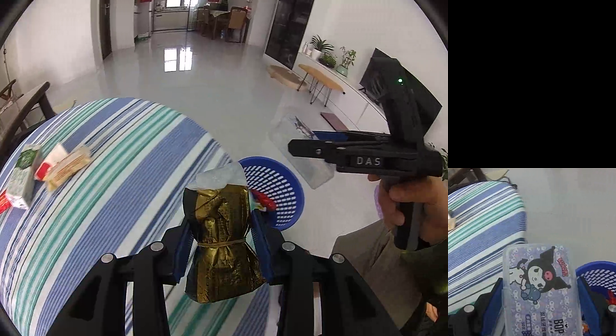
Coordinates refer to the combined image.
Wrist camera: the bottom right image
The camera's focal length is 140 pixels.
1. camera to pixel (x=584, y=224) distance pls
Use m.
0.825 m
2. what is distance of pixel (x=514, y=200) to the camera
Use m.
0.324 m
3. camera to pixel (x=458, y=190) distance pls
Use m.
0.527 m
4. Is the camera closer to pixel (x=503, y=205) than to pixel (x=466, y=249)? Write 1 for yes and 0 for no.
0
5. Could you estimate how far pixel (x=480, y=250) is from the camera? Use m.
0.260 m
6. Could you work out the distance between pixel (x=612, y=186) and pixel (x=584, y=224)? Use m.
0.558 m
